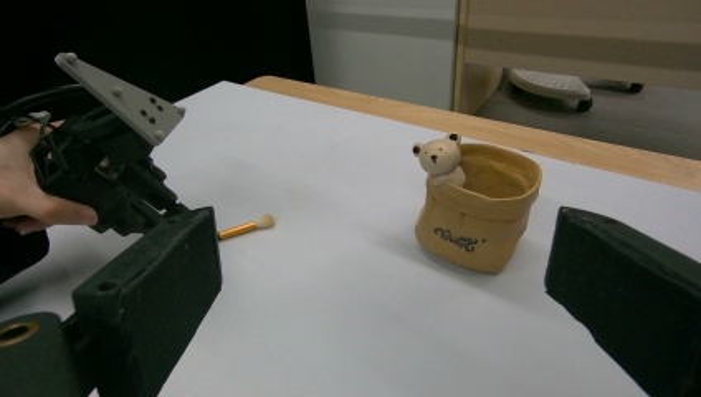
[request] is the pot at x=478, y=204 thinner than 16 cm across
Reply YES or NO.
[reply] YES
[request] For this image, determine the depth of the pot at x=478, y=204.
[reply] 9.3 in
